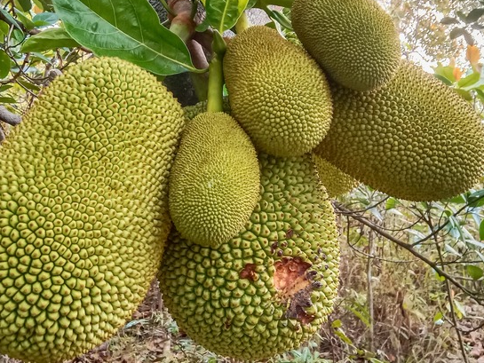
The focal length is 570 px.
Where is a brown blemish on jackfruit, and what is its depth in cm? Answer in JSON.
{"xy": [295, 287], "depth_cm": 85.0}
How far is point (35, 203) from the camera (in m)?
0.74
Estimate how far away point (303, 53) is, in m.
0.90
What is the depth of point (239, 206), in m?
0.78
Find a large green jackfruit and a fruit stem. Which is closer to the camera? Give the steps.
Large green jackfruit: pixel (259, 270), depth ≈ 83.3 cm
Fruit stem: pixel (216, 75), depth ≈ 94.0 cm
Compare the depths: 83.3 < 94.0
Answer: large green jackfruit
